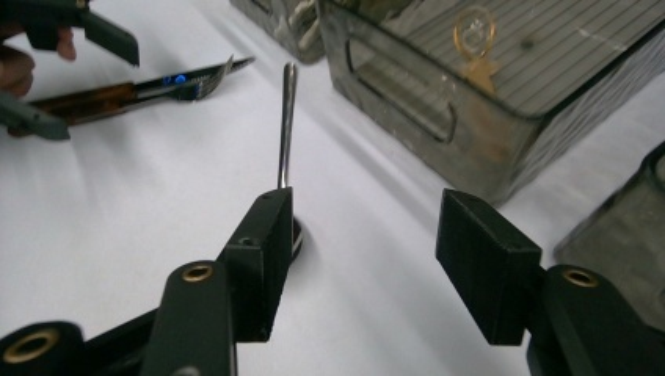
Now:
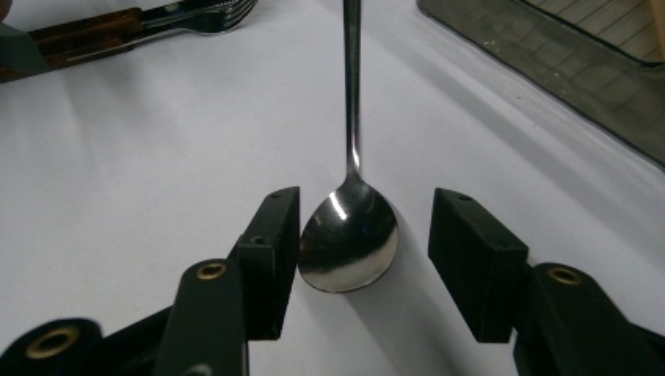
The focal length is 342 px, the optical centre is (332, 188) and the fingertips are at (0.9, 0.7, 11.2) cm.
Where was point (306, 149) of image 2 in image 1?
[252, 189]
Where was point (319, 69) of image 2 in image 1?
[263, 132]
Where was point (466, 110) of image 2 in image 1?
[359, 162]
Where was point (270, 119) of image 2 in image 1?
[227, 168]
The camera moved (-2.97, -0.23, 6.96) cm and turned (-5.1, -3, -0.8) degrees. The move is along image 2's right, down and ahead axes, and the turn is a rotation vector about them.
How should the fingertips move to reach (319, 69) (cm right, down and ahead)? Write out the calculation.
Match in image 1: (263, 132)
Lens distortion: small
Corrected for the turn = (263, 132) rotated by (5.1, 3, 0.8) degrees = (281, 100)
Disparity in x = 281 - 319 = -38 px
Pixels from centre = 281 - 332 = -51 px
Depth = (focal length * move right - pixels from centre * move ahead) / disparity = (342 * (-2.97) - (-51) * 6.96) / (-38) = (-1015.74 - (-354.96)) / (-38) = -660.78 / (-38) = 17.4 cm
Right of the camera = (x - centre x) * depth / focal length = (319 - 332) * 17.4 / 342 = -0.7 cm
Down from the camera = (y - centre y) * depth / focal length = (69 - 188) * 17.4 / 342 = -6.1 cm
From the fingertips = (right, down, depth) - fingertips = (-0.7, -6.1, 17.4) - (0.9, 0.7, 11.2) = (-1.6, -6.8, 6.2) cm
If I closed now, would that point be between the fingertips? no
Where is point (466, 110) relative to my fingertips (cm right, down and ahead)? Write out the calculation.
Match in image 1: (359, 162)
Lens distortion: small
Corrected for the turn = (359, 162) rotated by (5.1, 3, 0.8) degrees = (378, 131)
Disparity in x = 378 - 466 = -88 px
Pixels from centre = 378 - 332 = 46 px
Depth = (focal length * move right - pixels from centre * move ahead) / disparity = (342 * (-2.97) - 46 * 6.96) / (-88) = (-1015.74 - 320.16) / (-88) = -1335.9 / (-88) = 15.2 cm
Right of the camera = (x - centre x) * depth / focal length = (466 - 332) * 15.2 / 342 = 6.0 cm
Down from the camera = (y - centre y) * depth / focal length = (110 - 188) * 15.2 / 342 = -3.5 cm
From the fingertips = (right, down, depth) - fingertips = (6.0, -3.5, 15.2) - (0.9, 0.7, 11.2) = (5.1, -4.2, 4.0) cm
If I closed now, would that point be between the fingertips? no
